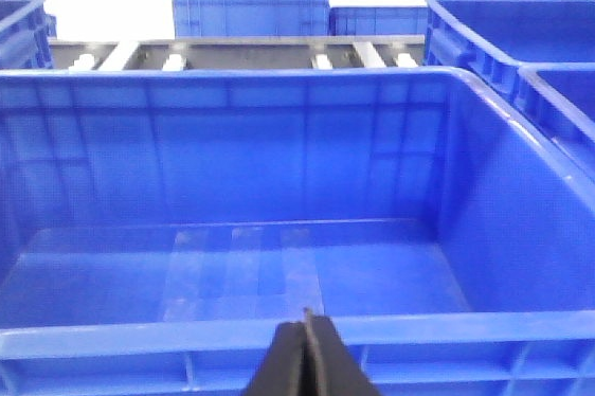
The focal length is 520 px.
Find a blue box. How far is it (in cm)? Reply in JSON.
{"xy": [203, 13], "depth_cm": 107.3}
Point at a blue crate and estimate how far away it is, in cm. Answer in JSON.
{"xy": [154, 216], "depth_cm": 48.3}
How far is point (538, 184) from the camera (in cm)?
31.0
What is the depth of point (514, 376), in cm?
20.4
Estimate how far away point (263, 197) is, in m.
0.479
